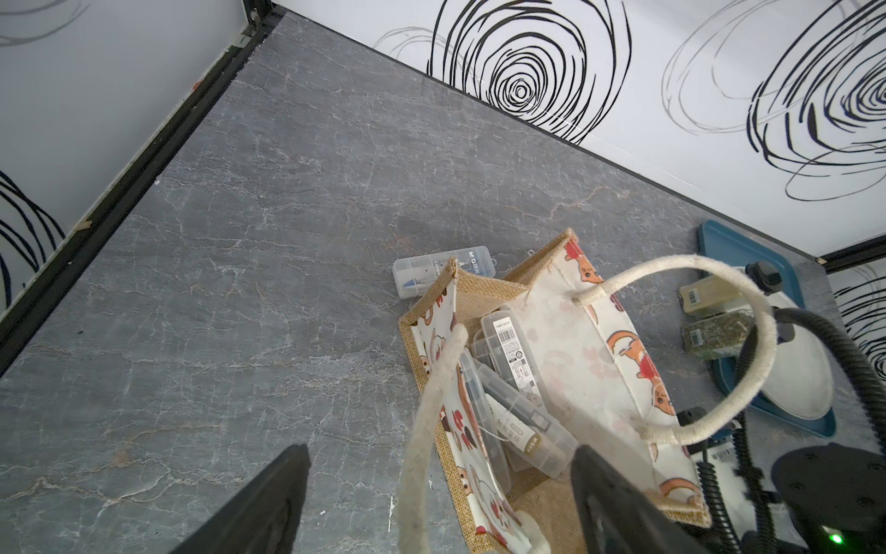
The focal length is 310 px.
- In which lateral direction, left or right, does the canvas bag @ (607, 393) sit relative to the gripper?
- right
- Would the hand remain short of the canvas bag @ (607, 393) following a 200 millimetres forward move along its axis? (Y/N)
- N
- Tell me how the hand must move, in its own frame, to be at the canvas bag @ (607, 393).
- right: 149 millimetres / down: 121 millimetres / forward: 142 millimetres
